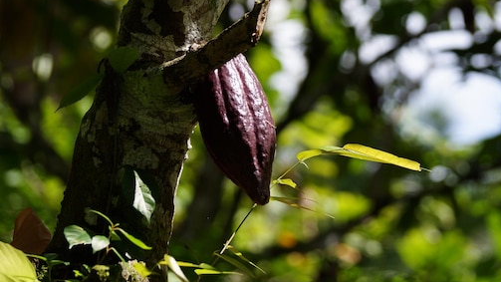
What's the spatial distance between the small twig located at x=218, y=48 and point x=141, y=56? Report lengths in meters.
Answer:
0.17 metres
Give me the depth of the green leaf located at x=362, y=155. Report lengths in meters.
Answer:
1.41 metres
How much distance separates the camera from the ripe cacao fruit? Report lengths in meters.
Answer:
1.45 metres
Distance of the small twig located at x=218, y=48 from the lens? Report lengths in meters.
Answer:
1.30 metres
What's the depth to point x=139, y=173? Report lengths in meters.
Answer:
1.40 metres
